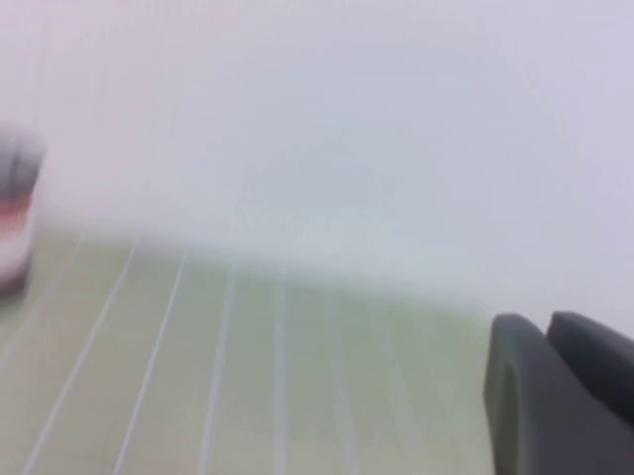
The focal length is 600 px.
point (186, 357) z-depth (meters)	0.48
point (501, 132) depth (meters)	0.59
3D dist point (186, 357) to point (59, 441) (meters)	0.12
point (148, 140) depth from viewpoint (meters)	0.59
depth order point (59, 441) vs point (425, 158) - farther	point (425, 158)
